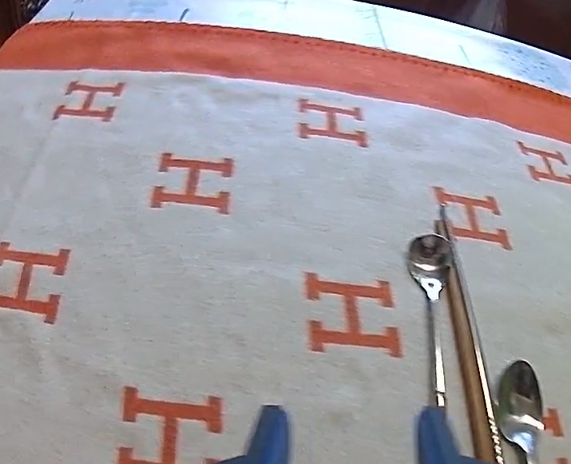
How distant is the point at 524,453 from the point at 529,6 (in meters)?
1.02

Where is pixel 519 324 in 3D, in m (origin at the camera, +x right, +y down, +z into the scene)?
(0.132, 0.051, 0.252)

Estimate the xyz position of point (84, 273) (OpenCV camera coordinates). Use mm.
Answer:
(-106, 19, 242)

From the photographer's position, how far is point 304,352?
229mm

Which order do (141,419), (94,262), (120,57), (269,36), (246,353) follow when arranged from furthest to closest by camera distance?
1. (269,36)
2. (120,57)
3. (94,262)
4. (246,353)
5. (141,419)

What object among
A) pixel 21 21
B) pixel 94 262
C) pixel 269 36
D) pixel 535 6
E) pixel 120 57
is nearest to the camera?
pixel 94 262

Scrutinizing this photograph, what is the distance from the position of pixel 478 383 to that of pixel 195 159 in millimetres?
208

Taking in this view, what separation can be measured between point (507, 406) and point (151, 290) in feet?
0.61

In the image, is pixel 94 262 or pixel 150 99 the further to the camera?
pixel 150 99

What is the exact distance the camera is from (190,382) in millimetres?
214

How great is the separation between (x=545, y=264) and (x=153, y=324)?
0.24 meters

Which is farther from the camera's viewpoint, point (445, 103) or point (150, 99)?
point (445, 103)

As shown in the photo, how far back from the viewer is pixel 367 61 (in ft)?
1.29

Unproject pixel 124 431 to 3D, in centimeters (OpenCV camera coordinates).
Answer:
(-7.3, 8.5, 19.5)

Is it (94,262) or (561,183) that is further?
(561,183)

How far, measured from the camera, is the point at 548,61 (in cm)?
47.7

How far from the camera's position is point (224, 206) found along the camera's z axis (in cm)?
27.9

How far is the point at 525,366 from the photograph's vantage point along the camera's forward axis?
0.732ft

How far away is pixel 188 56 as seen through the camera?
0.37 meters

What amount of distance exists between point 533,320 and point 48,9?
1.632ft

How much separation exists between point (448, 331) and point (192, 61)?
0.27m

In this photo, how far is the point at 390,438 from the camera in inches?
8.13

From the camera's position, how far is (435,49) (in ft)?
1.43
